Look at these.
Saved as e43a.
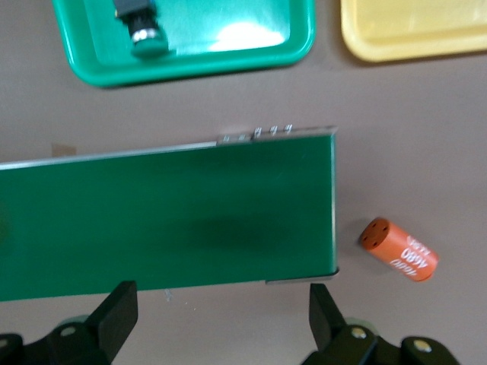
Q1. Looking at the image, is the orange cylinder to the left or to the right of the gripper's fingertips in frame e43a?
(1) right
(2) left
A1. 1

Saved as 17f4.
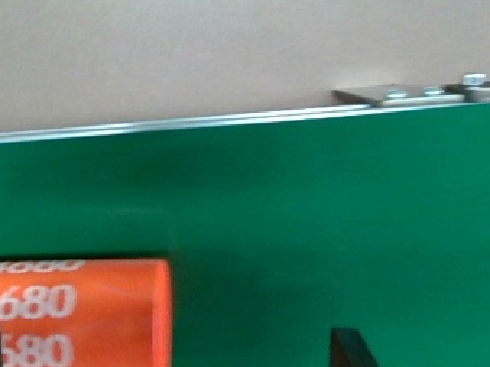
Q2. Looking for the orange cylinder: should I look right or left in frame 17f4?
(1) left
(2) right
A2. 1

